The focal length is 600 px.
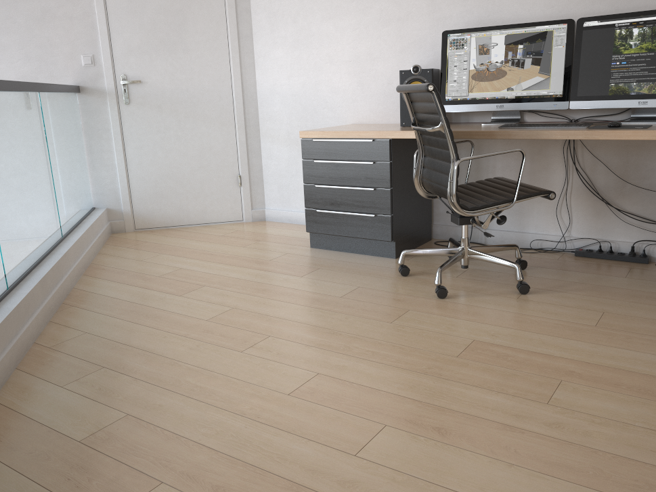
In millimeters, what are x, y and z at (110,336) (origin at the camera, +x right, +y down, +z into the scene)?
(-940, 391, 2584)

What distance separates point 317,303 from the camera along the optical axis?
113 inches

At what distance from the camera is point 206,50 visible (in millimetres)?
4406

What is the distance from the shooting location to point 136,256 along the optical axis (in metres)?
3.89

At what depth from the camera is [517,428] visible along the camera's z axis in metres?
1.76

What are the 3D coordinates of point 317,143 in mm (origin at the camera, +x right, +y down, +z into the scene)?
(-61, -620, 3617)

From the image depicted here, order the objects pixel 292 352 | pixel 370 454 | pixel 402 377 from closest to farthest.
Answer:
pixel 370 454 < pixel 402 377 < pixel 292 352

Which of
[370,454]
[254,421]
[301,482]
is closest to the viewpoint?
[301,482]

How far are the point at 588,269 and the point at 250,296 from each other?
179 cm

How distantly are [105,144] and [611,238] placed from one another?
11.4 ft

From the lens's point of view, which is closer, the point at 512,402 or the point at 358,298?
the point at 512,402

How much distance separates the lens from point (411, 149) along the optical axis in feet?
11.7

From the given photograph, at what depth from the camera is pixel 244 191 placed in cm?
470

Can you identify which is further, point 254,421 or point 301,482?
point 254,421

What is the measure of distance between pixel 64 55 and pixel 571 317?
3.73 metres

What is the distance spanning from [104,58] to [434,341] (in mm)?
3260

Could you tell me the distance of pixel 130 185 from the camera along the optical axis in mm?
4531

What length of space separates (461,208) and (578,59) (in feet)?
3.69

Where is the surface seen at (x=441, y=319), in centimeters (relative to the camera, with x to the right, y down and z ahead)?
(49, 32, 260)

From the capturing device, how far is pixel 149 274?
3.47m

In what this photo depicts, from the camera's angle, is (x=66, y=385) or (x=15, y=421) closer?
(x=15, y=421)

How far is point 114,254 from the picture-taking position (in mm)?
3967

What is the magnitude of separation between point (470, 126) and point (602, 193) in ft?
2.68
